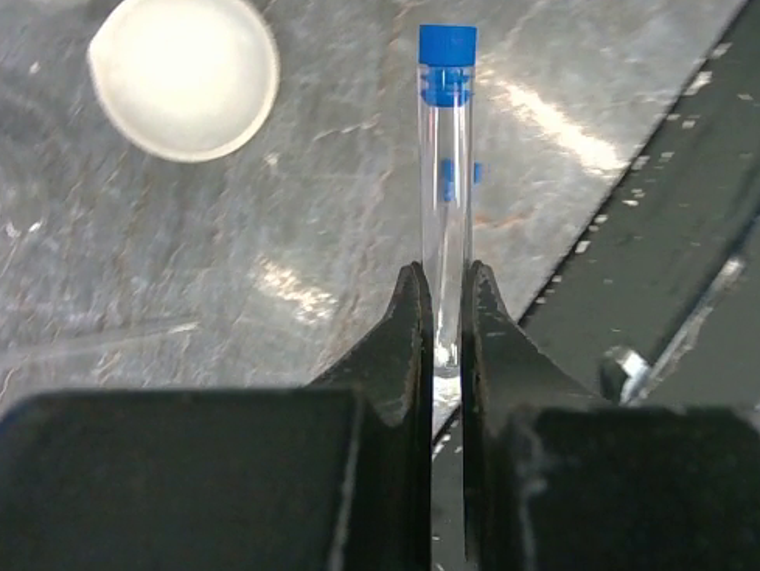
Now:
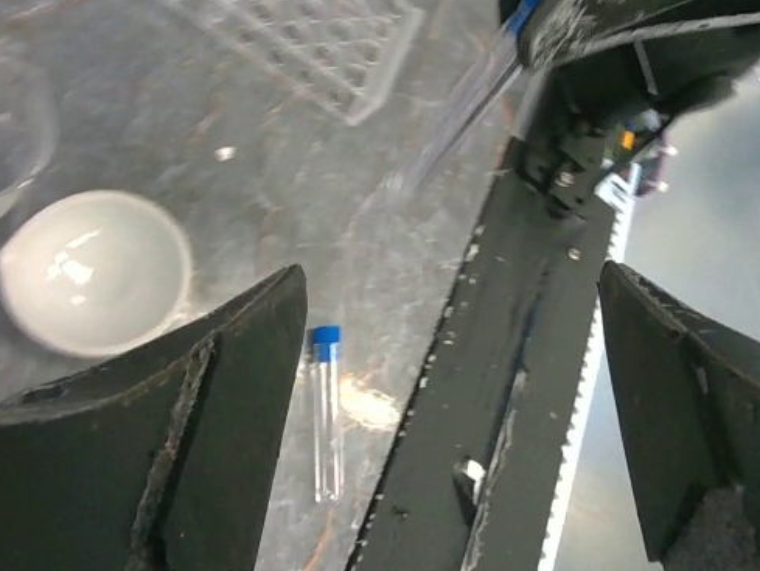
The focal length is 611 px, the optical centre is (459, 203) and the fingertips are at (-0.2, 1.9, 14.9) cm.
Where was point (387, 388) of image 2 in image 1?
[532, 243]
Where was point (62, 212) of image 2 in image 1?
[149, 0]
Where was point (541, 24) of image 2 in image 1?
out of view
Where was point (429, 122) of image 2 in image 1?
out of view
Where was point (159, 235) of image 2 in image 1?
[245, 33]
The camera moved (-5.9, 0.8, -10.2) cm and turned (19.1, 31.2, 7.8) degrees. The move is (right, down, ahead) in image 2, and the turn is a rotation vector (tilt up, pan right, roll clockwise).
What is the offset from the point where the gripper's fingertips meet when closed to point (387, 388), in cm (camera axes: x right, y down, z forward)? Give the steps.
In image 1: (532, 243)
Lens distortion: small
Corrected for the turn = (532, 243) rotated by (-19.1, -31.2, -7.8) degrees = (193, 493)
Disparity in x = 193 - 387 = -194 px
Pixels from centre = 193 - 459 = -266 px
Depth = (focal length × move right - pixels from centre × move ahead) / disparity = (611 × (-5.9) - (-266) × (-10.2)) / (-194) = (-3604.9 - 2713.2) / (-194) = -6318.1 / (-194) = 32.6 cm
Right of the camera = (x - centre x) × depth / focal length = (387 - 459) × 32.6 / 611 = -3.8 cm
Down from the camera = (y - centre y) × depth / focal length = (388 - 203) × 32.6 / 611 = 9.9 cm
From the fingertips = (right, down, depth) - fingertips = (-3.8, 9.9, 32.6) - (-0.2, 1.9, 14.9) = (-3.6, 8.0, 17.7) cm
If I closed now, would that point be between the fingertips? no
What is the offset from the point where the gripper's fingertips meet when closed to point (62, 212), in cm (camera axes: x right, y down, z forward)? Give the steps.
In image 1: (149, 0)
Lens distortion: small
Corrected for the turn = (149, 0) rotated by (-19.1, -31.2, -7.8) degrees = (-503, 256)
Disparity in x = -503 - 62 = -565 px
Pixels from centre = -503 - 459 = -962 px
Depth = (focal length × move right - pixels from centre × move ahead) / disparity = (611 × (-5.9) - (-962) × (-10.2)) / (-565) = (-3604.9 - 9812.4) / (-565) = -13417.3 / (-565) = 23.7 cm
Right of the camera ≈ -15.6 cm
Down from the camera ≈ 0.4 cm
From the fingertips = (right, down, depth) - fingertips = (-15.6, 0.4, 23.7) - (-0.2, 1.9, 14.9) = (-15.4, -1.5, 8.8) cm
If I closed now, would that point be between the fingertips? no
